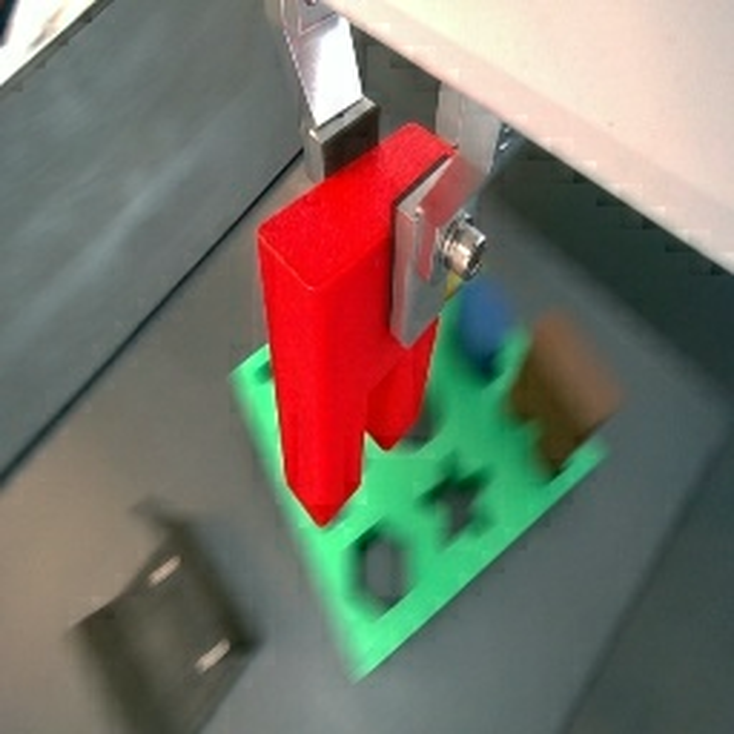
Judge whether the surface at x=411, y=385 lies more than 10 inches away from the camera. No.
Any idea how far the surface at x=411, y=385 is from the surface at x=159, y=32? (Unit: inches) 18.3 inches.
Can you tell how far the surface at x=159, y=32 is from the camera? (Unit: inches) 18.8 inches.
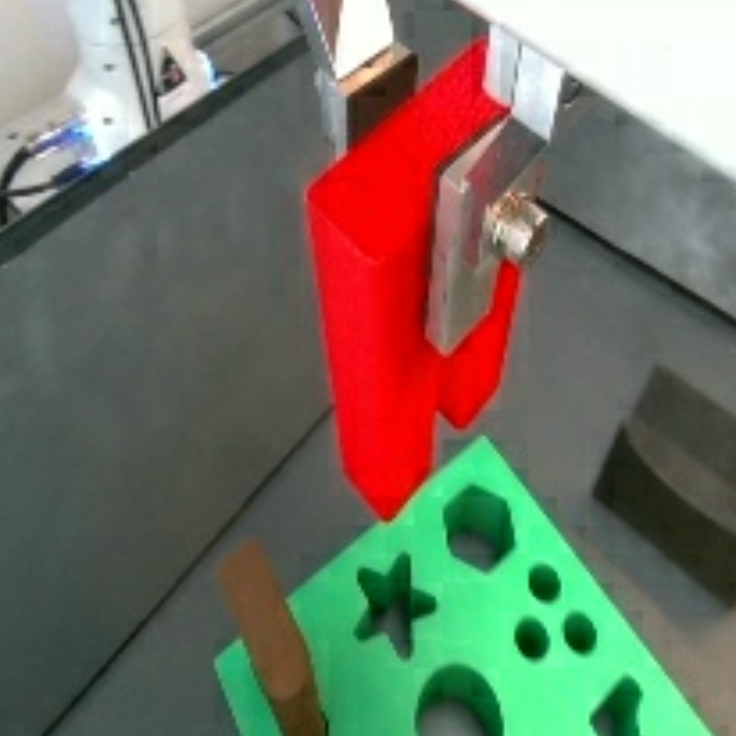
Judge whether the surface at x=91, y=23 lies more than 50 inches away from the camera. No.
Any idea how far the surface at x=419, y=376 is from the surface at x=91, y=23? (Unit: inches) 21.4 inches.
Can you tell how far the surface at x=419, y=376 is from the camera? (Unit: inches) 6.1 inches.
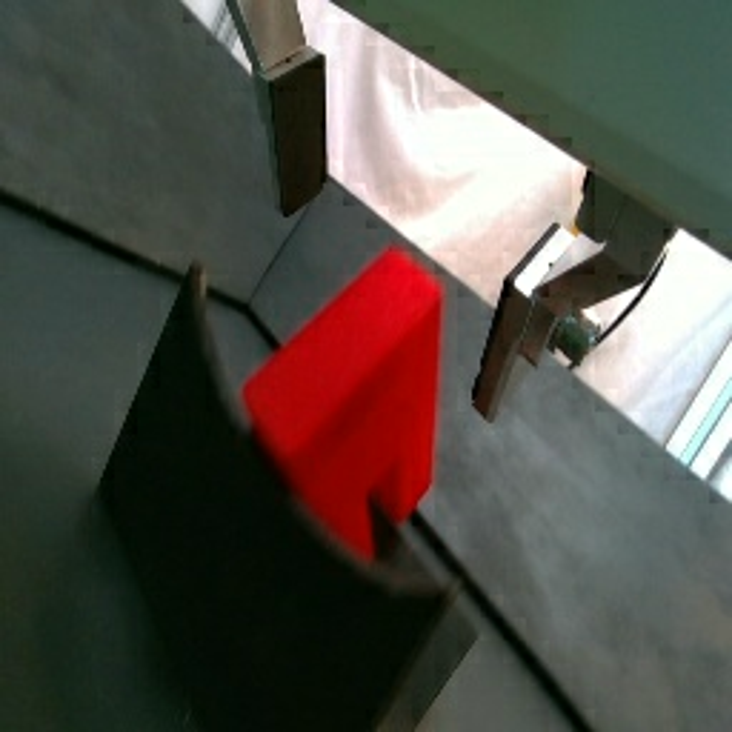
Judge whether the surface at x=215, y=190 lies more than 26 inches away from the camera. No.
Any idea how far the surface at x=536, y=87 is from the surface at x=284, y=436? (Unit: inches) 3.3 inches.
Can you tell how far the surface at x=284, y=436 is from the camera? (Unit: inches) 4.8 inches.
